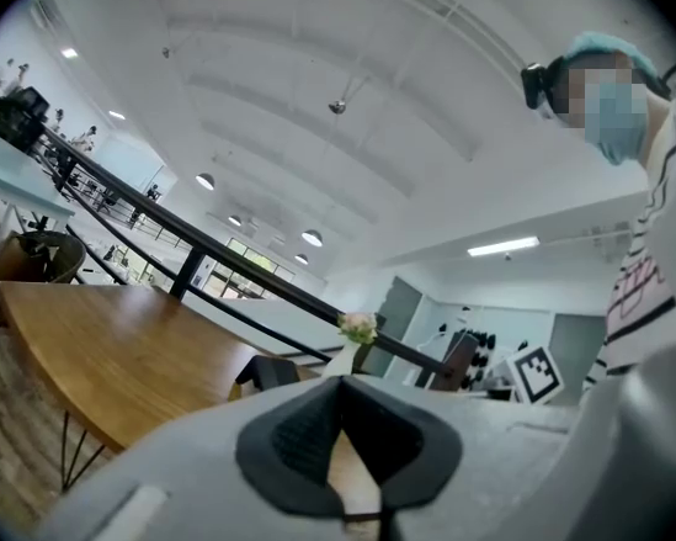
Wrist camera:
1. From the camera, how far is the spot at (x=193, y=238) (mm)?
757 millimetres
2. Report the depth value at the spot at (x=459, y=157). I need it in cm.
252.8 centimetres
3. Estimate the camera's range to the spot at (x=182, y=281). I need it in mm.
726 millimetres
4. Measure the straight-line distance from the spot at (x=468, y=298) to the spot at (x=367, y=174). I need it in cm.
356.3 centimetres
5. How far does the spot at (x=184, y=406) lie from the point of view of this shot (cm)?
24.4 centimetres
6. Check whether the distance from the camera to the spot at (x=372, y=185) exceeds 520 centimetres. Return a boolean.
false
